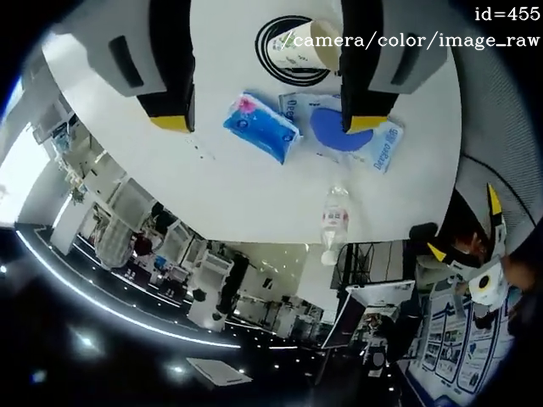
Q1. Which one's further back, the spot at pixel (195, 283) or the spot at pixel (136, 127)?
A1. The spot at pixel (195, 283)

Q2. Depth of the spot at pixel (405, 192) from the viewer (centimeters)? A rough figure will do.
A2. 33 centimetres

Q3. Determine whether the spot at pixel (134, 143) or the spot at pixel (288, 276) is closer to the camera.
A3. The spot at pixel (134, 143)

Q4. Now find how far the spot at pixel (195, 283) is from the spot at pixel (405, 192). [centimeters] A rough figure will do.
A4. 294 centimetres

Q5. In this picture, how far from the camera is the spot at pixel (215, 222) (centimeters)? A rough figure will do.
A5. 81 centimetres

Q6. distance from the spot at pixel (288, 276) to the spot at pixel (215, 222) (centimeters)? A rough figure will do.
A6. 391 centimetres

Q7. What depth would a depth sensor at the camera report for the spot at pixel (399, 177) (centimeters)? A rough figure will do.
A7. 31 centimetres

